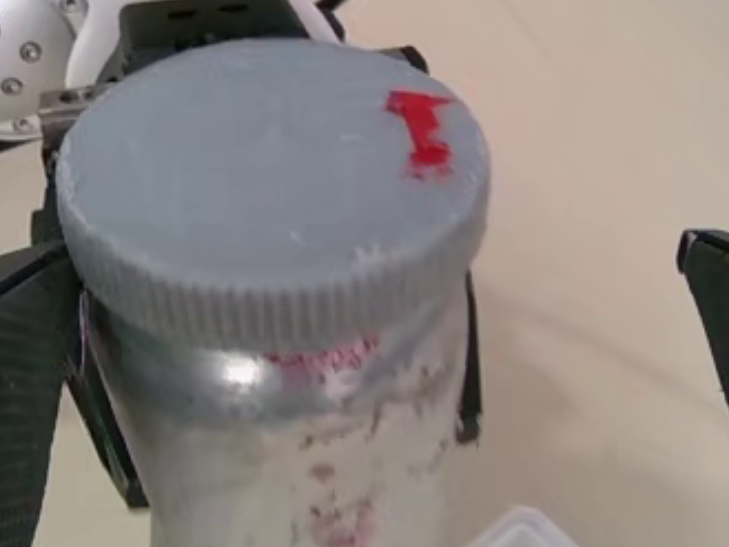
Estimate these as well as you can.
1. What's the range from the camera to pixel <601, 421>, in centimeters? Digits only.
32.3
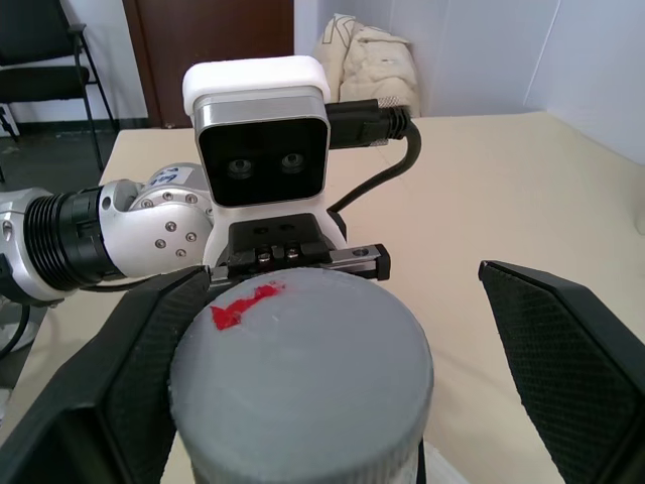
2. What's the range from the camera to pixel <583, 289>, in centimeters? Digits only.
7.4
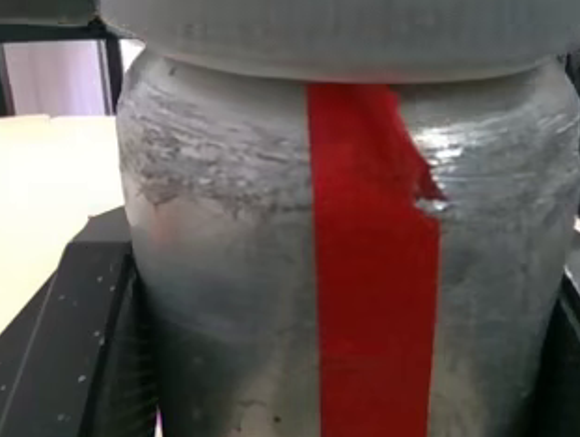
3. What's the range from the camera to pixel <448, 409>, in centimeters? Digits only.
6.8
